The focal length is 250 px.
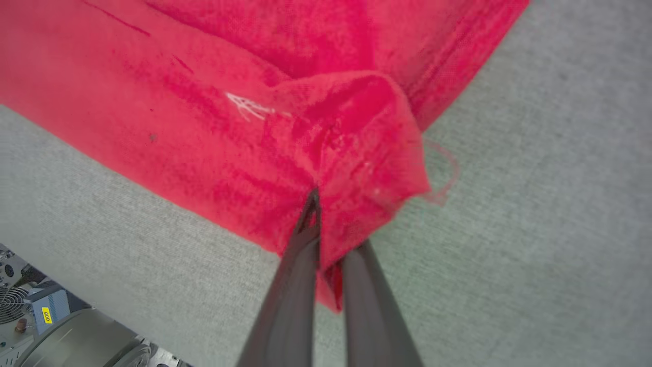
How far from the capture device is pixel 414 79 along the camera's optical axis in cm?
9.0

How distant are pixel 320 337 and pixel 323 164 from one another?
86 millimetres

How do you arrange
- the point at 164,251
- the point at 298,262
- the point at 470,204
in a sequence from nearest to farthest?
the point at 298,262 → the point at 470,204 → the point at 164,251

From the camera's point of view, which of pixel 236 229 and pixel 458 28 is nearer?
pixel 458 28

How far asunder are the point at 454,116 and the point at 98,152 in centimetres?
16.1

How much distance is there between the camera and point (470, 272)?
0.336ft

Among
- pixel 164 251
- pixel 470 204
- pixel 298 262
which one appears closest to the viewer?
pixel 298 262

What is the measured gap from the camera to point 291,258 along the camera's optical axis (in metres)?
0.07

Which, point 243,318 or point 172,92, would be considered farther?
point 243,318

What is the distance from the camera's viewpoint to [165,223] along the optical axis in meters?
0.12

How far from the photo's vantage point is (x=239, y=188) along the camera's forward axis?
107 mm

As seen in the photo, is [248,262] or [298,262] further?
[248,262]

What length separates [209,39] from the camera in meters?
0.10

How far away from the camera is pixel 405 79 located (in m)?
0.09

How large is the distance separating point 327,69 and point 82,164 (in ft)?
0.44

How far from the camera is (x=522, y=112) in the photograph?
90 millimetres

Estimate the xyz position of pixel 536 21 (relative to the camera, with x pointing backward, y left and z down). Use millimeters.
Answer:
(-86, -77, -57)

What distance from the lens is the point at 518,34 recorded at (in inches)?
3.43

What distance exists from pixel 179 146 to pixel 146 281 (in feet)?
0.28

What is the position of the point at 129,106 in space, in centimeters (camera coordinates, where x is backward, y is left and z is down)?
(-10.7, 8.6, -3.2)

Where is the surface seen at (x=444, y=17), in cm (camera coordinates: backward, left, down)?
(-8.4, -4.1, -5.6)

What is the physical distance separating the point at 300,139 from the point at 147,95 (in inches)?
2.76

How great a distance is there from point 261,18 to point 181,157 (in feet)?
0.22
